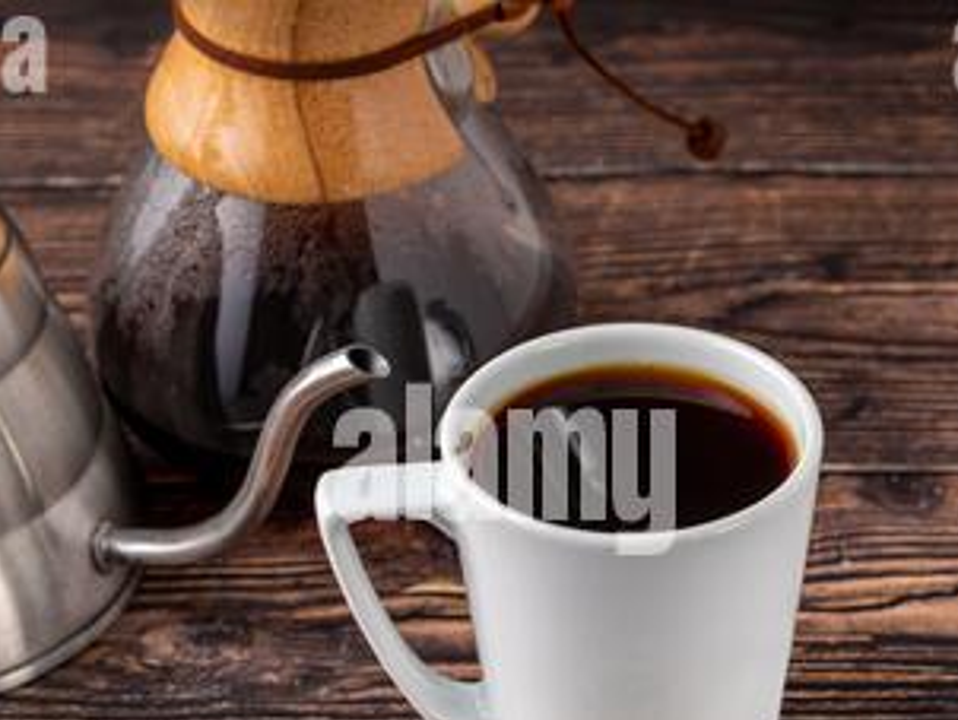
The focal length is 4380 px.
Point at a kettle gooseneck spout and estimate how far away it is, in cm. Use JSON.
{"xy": [258, 474], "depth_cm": 111.4}
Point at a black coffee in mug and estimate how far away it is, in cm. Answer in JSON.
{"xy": [632, 448], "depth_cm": 104.0}
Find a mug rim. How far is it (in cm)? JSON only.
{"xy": [667, 334], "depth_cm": 105.3}
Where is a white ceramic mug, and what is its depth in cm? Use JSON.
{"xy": [604, 616], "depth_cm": 100.7}
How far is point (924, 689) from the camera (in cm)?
112.1
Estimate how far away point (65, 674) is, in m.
1.135
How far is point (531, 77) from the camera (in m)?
1.363
